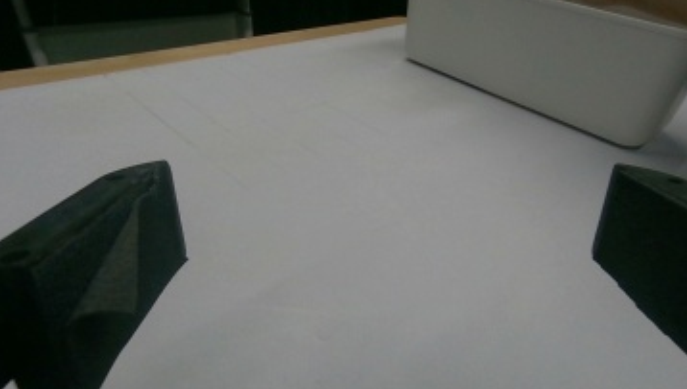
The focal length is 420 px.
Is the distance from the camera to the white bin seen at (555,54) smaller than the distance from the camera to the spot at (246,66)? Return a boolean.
True
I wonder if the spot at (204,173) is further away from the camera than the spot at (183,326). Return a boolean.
True
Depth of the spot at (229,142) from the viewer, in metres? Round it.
0.30 m.
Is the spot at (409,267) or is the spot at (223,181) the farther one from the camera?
The spot at (223,181).
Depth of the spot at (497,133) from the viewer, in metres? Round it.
0.34 m.
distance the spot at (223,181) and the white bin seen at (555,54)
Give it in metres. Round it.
0.28 m.
